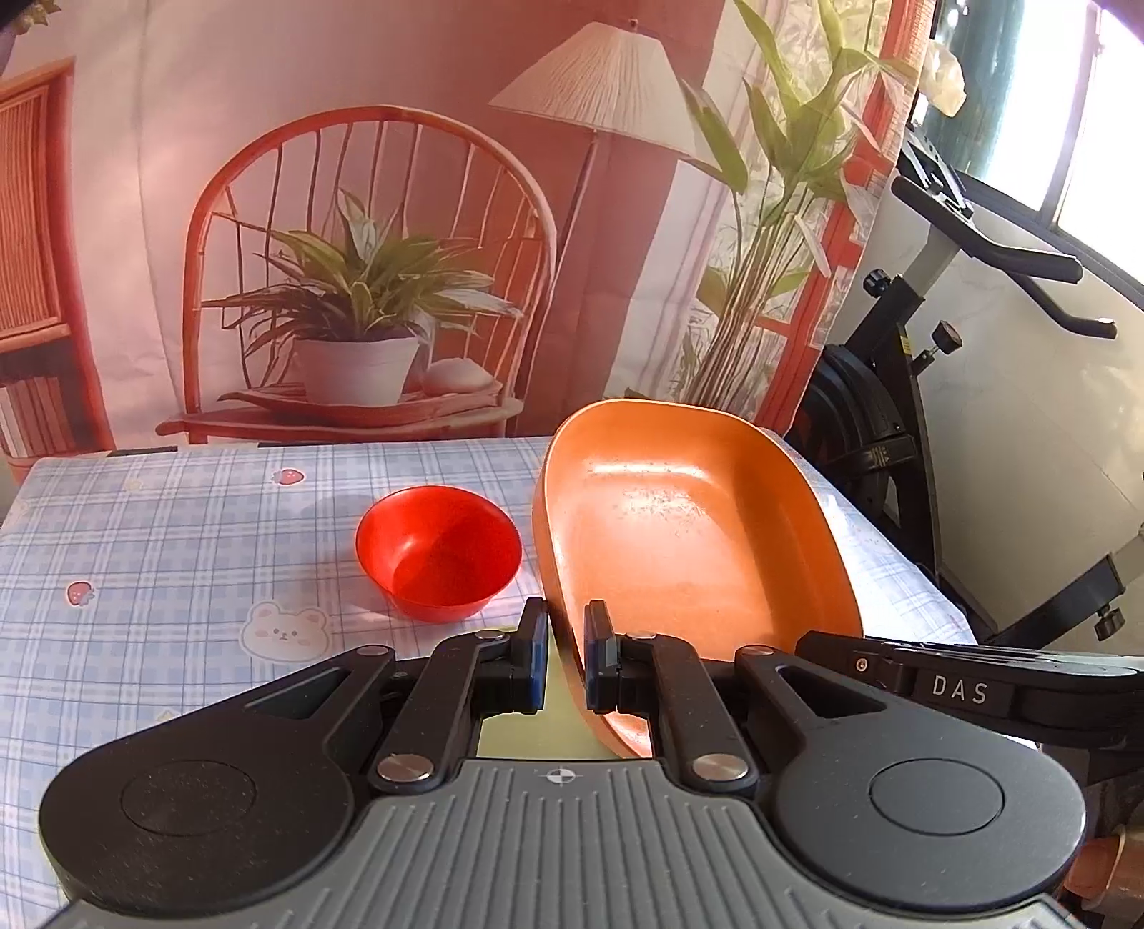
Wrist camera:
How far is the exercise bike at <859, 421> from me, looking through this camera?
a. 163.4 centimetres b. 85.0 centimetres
b.
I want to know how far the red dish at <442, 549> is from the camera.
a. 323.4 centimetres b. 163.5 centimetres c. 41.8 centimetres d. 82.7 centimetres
c.
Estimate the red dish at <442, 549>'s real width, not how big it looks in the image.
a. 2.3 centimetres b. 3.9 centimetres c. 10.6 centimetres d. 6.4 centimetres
c.
